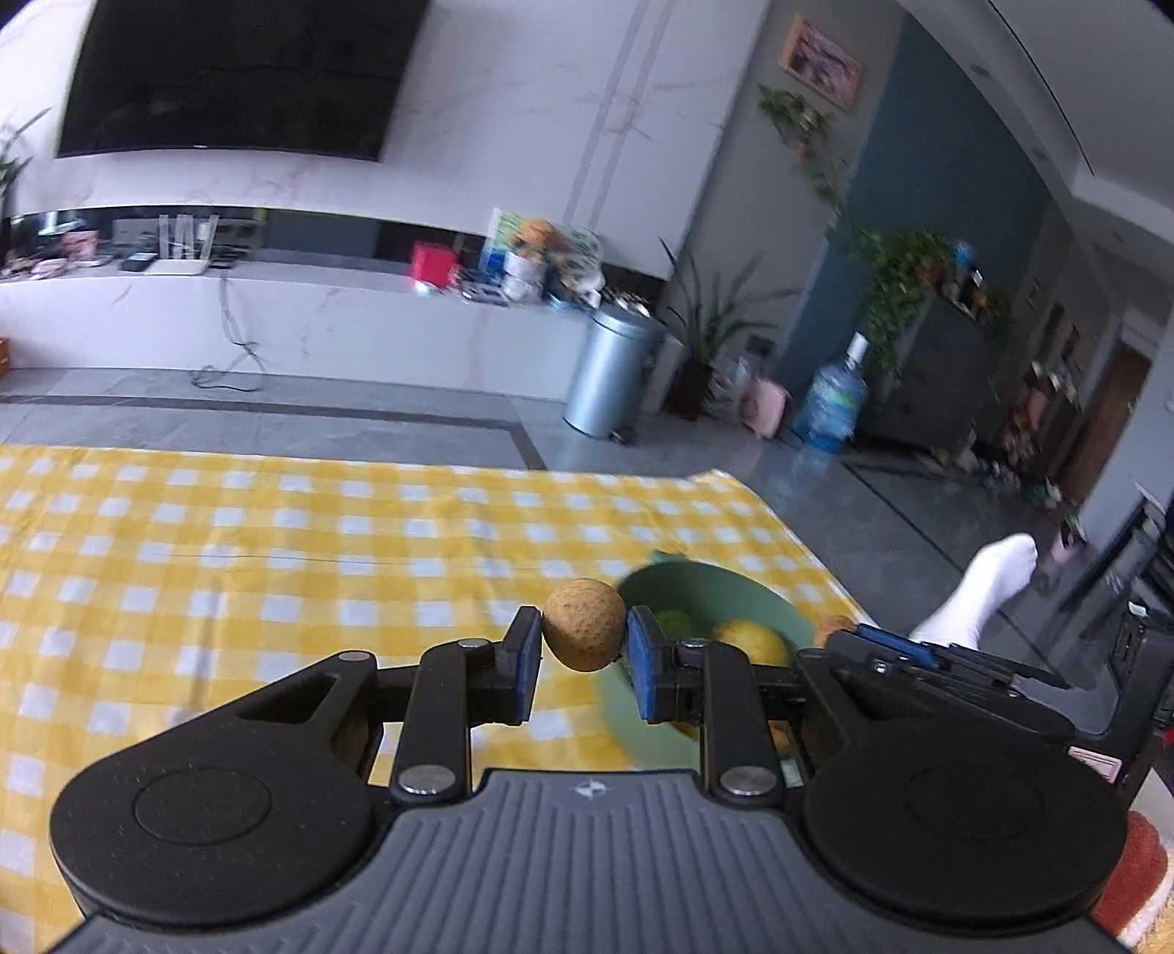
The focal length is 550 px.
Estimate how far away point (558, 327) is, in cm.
178.8
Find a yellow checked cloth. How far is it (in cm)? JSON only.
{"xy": [165, 584], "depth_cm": 33.1}
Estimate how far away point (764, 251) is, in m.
2.17
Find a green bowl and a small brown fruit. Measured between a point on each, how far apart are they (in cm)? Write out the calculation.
Green bowl: pixel (715, 594), depth ≈ 45.4 cm
Small brown fruit: pixel (585, 610), depth ≈ 14.2 cm
Gap in the image plane ≈ 12.2 cm
Depth gap = 45.4 - 14.2 = 31.2 cm
Straight-line distance = √(gap in the image plane² + depth gap²) = √(12.2² + 31.2²) = 33.5 cm
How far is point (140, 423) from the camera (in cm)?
107.0
